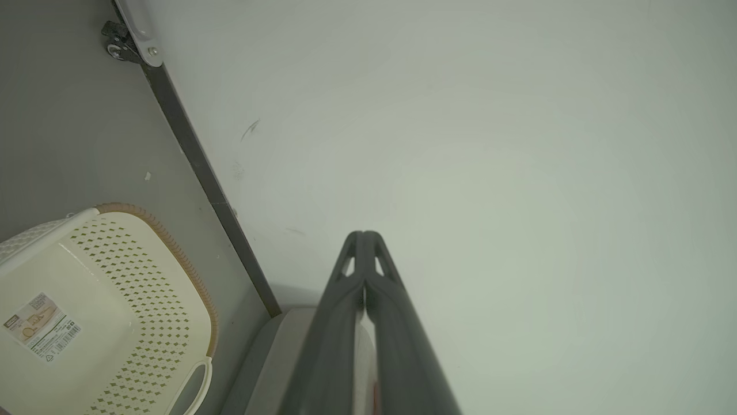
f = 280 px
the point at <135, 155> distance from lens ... 50.1 cm
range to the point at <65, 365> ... 35.2 cm
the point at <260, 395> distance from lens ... 56.2 cm
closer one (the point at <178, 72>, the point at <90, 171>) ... the point at <90, 171>
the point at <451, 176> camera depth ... 57.7 cm
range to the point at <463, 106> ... 49.7 cm
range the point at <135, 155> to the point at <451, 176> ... 60.6 cm
